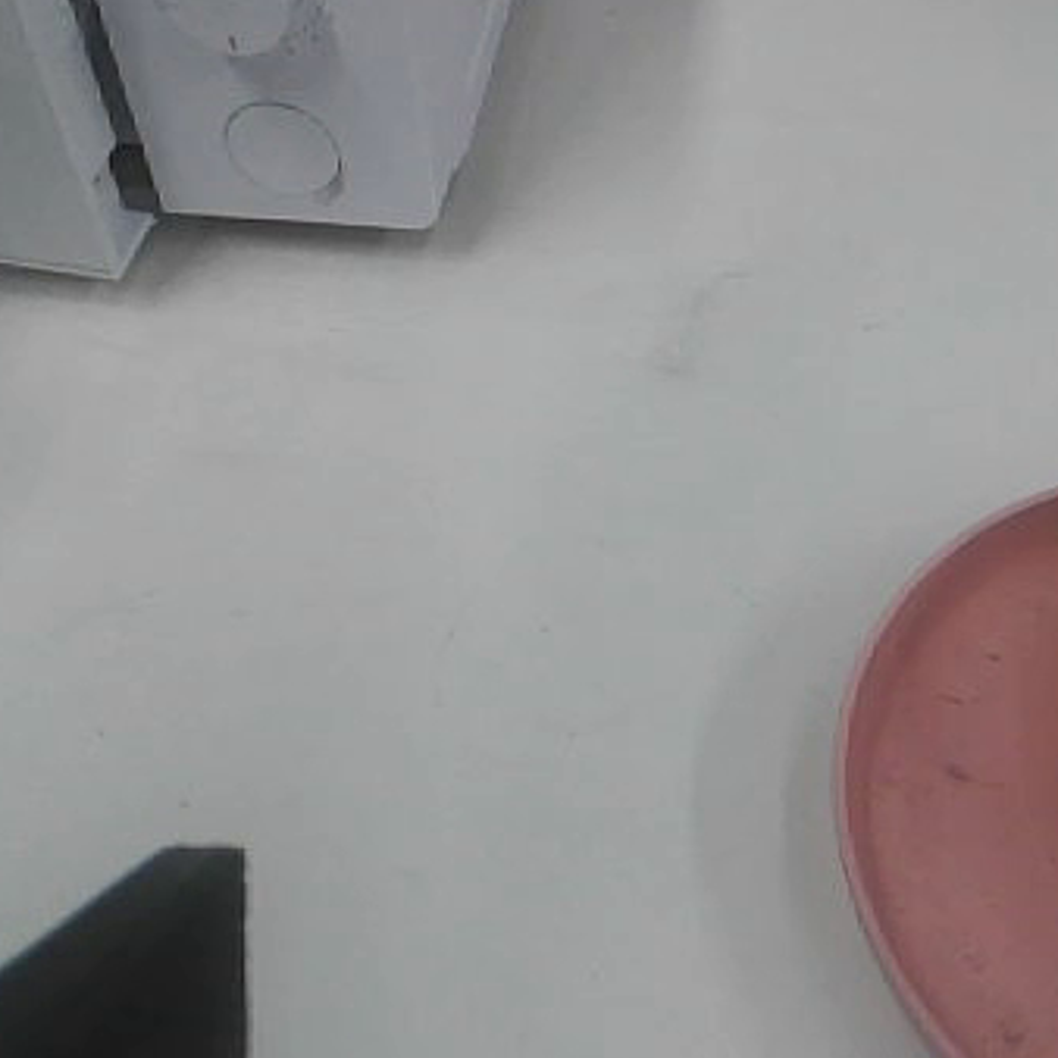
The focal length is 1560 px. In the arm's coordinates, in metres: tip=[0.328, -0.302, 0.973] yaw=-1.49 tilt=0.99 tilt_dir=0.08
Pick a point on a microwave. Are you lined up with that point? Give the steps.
Microwave: at (298, 14)
Going straight down, the gripper lands: below the picture
Offset right in the picture: about -0.110 m
Offset up in the picture: about 0.348 m
Picture right, in the arm's axes = (cos(yaw), sin(yaw)) = (cos(-1.49), sin(-1.49)) = (0.081, -0.997)
Picture up, in the arm's axes = (-sin(yaw), cos(yaw)) = (0.997, 0.081)
Move = offset right * picture right + offset up * picture up = -0.110 * (0.081, -0.997) + 0.348 * (0.997, 0.081) = (0.338, 0.138) m
Goal = tip + move = (0.328, -0.302) + (0.338, 0.138) = (0.666, -0.164) m
Distance to move = sqrt(0.338^2 + 0.138^2) = 0.365 m
Lined up (within 0.02 m)? 0.365 >= 0.02, so no
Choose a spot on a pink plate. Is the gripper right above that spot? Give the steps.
Pink plate: at (1003, 827)
Going straight down, the gripper lands: below the picture
Offset right in the picture: about 0.082 m
Offset up in the picture: about 0.124 m
Picture right, in the arm's axes = (cos(yaw), sin(yaw)) = (cos(-1.49), sin(-1.49)) = (0.081, -0.997)
Picture up, in the arm's axes = (-sin(yaw), cos(yaw)) = (0.997, 0.081)
Move = offset right * picture right + offset up * picture up = 0.082 * (0.081, -0.997) + 0.124 * (0.997, 0.081) = (0.130, -0.072) m
Goal = tip + move = (0.328, -0.302) + (0.130, -0.072) = (0.458, -0.374) m
Distance to move = sqrt(0.130^2 + (-0.072)^2) = 0.149 m
Lined up (within 0.02 m)? 0.149 >= 0.02, so no
